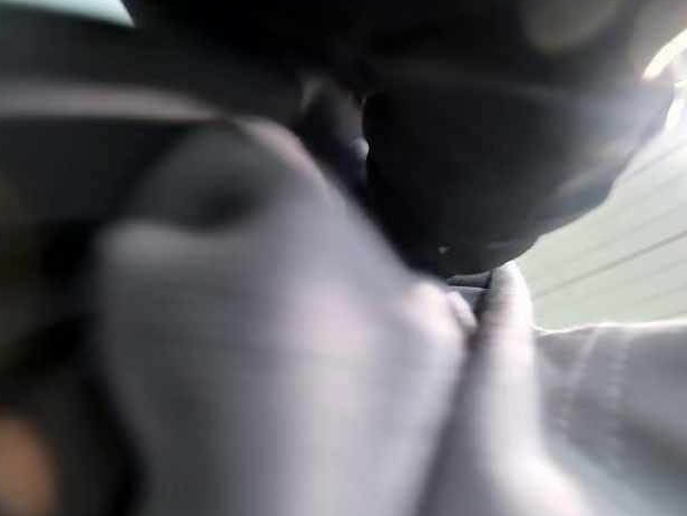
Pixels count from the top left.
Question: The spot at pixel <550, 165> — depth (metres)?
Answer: 0.08 m

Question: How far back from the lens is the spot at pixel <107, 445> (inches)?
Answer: 2 in

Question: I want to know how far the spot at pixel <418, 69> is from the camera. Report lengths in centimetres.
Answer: 7 cm

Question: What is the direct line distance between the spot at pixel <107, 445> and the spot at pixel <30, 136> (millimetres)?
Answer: 62 mm

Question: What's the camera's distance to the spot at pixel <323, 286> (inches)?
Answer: 3 in

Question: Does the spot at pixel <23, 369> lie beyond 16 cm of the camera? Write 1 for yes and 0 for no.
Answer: 0

